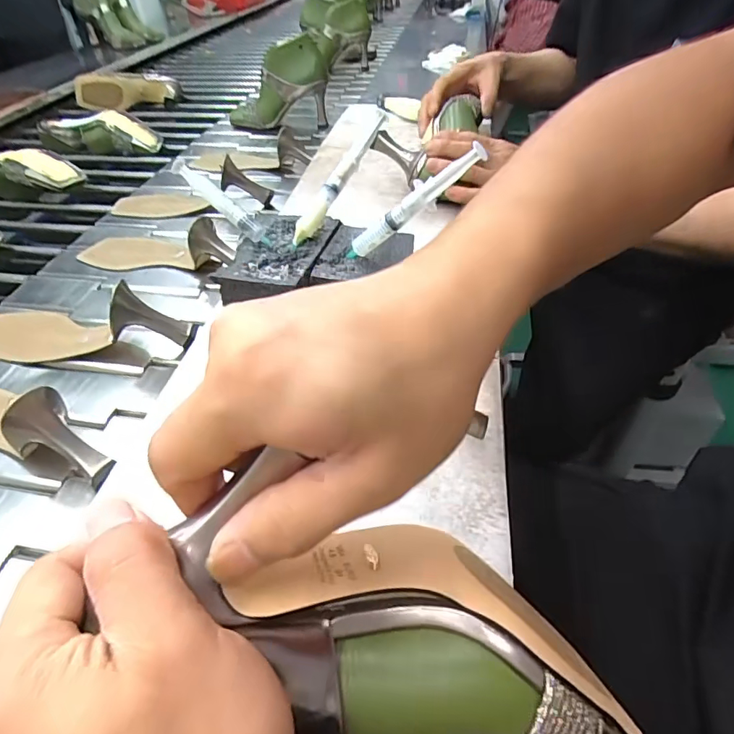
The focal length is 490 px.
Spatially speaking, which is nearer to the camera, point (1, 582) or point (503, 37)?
point (1, 582)

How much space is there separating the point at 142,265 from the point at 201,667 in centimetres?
56.2

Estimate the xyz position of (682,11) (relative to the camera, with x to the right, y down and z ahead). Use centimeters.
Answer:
(35.9, -40.5, 55.5)

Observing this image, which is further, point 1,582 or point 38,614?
point 1,582

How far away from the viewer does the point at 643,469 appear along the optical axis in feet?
3.368

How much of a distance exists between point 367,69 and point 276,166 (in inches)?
28.61

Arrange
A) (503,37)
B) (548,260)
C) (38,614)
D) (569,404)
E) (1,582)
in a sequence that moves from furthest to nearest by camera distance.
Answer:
(503,37) > (569,404) > (1,582) > (548,260) > (38,614)

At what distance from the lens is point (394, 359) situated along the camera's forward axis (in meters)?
0.155

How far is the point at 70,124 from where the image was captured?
88.9 cm

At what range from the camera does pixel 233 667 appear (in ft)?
0.459

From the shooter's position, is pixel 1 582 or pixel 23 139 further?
pixel 23 139

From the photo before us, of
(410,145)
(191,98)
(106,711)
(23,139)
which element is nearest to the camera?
(106,711)

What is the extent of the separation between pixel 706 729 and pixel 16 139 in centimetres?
133.8

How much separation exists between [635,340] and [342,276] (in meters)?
0.542

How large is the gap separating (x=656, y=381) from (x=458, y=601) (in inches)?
30.18

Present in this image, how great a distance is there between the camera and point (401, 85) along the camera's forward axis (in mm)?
1234

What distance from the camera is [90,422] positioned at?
16.61 inches

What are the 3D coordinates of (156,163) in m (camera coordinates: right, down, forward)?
(-0.374, -0.363, 0.867)

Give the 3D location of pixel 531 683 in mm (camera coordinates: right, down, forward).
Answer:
(58, 112, 172)

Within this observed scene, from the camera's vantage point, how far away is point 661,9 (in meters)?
0.575

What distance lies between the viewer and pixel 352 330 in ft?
0.516

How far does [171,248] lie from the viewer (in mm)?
617

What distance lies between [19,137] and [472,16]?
143.4 cm
